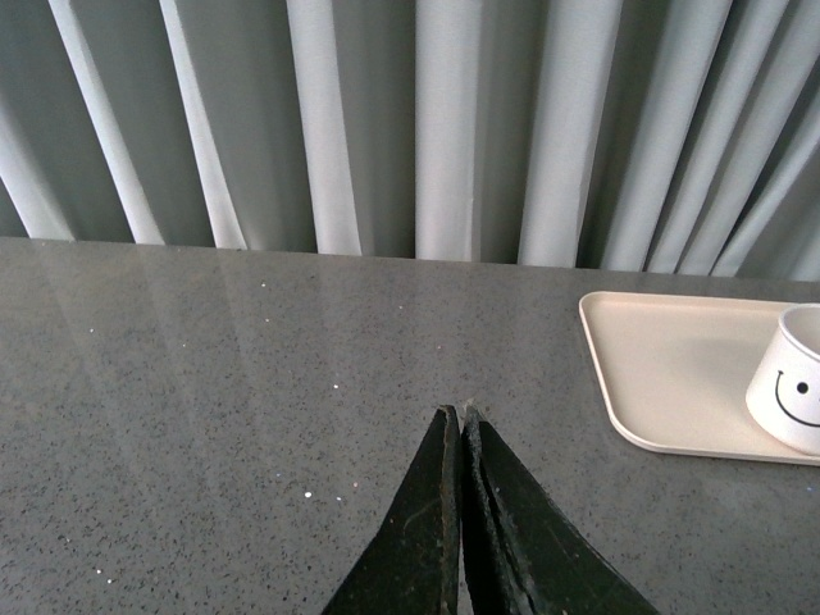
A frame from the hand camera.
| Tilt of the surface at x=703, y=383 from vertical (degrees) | 89° |
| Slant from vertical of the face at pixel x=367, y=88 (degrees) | 3° |
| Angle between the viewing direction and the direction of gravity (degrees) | 58° |
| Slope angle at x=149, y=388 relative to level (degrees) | 0° |
